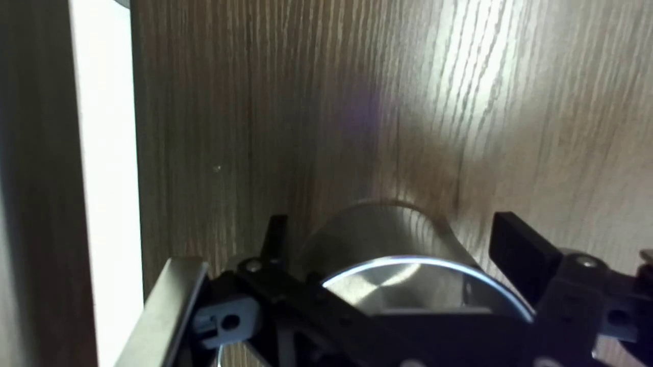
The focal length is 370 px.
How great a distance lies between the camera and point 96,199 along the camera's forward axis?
182mm

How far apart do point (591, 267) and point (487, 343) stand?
0.05 m

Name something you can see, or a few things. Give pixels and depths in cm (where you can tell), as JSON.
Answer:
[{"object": "pot", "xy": [379, 231]}, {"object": "bright strip", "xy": [108, 168], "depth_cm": 18.0}]

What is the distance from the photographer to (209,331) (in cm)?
11.0

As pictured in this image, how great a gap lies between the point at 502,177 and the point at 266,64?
0.397ft

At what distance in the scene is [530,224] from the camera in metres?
0.18

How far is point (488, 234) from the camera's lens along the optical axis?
0.18 meters

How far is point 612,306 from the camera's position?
0.11 meters

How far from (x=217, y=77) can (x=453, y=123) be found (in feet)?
0.36

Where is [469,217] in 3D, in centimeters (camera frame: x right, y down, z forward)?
(6.9, 1.6, 18.2)

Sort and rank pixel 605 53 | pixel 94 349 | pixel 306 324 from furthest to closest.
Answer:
1. pixel 94 349
2. pixel 605 53
3. pixel 306 324

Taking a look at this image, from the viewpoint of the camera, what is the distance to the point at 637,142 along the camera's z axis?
169mm

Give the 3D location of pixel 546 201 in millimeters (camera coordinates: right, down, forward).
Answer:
(103, 8, 177)

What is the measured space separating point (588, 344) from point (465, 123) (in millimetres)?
113

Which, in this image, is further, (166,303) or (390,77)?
(390,77)

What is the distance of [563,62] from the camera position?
0.16m

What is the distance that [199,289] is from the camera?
0.10 m

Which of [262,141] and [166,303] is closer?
[166,303]
